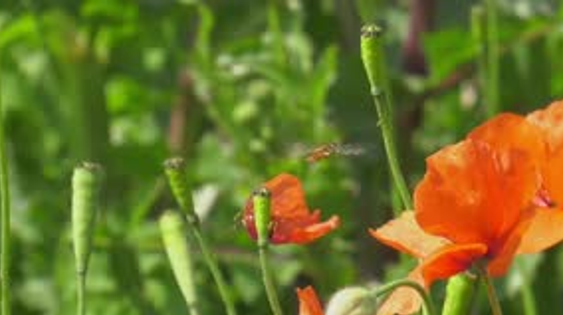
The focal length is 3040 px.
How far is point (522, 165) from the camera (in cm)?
54.1
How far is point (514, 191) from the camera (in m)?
0.540
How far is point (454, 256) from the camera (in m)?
0.535
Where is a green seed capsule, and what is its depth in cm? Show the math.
Location: (84, 210)
Edge pixels: (80, 272), (88, 163)
Span in pixels = sqrt((88 - 80)^2 + (272 - 163)^2) = 109 px
True span ≈ 2.1 cm
Distance = focal length * true span / span in pixels = 3040 * 2.1 / 109 = 58.6 cm
